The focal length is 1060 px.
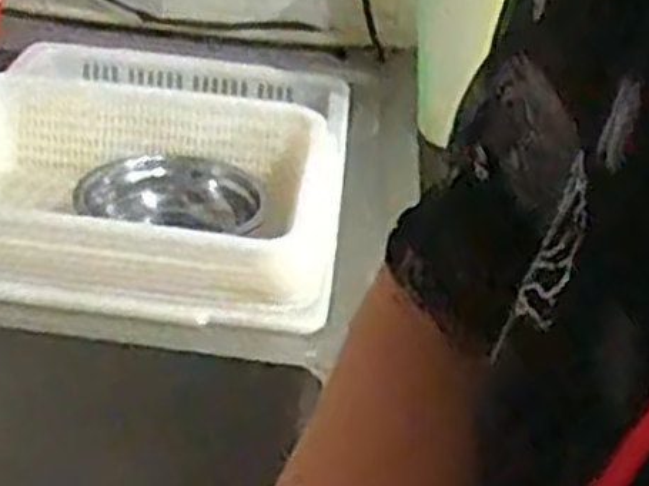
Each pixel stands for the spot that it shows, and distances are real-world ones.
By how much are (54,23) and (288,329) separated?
703 mm

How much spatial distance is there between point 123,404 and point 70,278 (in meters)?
0.11

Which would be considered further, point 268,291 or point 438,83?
point 438,83

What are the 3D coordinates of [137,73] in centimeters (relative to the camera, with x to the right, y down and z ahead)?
(-22.7, -20.6, 128.1)

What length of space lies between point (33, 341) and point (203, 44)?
605mm

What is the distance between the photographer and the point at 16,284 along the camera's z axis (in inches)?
33.96

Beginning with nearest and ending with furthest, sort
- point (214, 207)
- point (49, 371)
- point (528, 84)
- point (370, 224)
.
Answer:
point (528, 84), point (49, 371), point (214, 207), point (370, 224)

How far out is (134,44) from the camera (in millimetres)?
1340

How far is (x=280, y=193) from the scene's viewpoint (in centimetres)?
101.6

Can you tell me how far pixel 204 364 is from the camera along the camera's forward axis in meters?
0.85

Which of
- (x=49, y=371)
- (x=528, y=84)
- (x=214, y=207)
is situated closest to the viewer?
(x=528, y=84)

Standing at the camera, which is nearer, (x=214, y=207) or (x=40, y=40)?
(x=214, y=207)

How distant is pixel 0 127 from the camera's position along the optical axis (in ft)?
3.45

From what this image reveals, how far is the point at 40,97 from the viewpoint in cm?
108.9

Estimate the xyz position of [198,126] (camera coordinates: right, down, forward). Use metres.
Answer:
(-0.130, -0.121, 1.092)

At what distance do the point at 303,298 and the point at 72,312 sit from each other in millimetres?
189

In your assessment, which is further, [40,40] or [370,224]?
[40,40]

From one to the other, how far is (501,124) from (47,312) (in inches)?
23.39

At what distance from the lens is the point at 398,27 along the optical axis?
4.495 feet

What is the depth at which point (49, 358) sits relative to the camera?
2.816 ft

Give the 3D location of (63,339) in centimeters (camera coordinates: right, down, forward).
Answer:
(-21.1, 7.8, 86.0)

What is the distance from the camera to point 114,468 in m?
0.89

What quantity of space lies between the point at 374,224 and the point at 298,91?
21.3 cm
